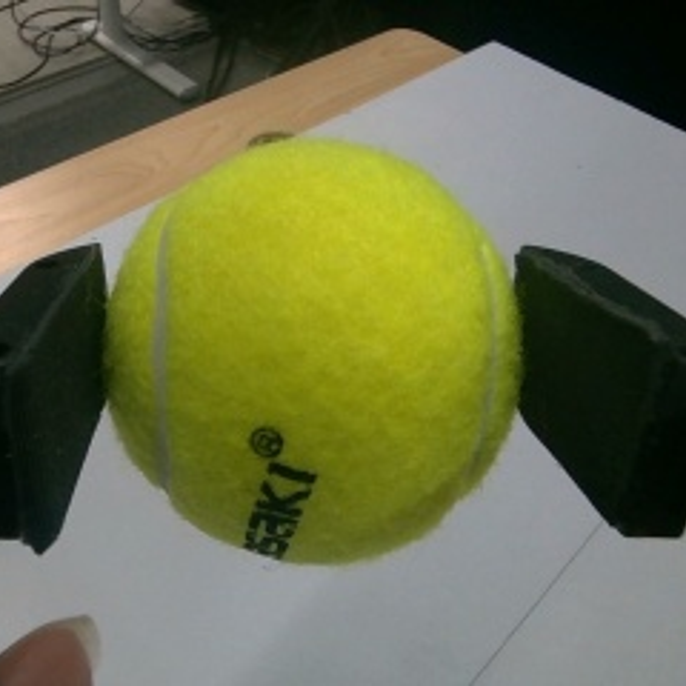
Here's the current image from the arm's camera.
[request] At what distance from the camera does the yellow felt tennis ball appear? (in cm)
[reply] 8.3 cm
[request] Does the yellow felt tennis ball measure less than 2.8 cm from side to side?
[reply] no
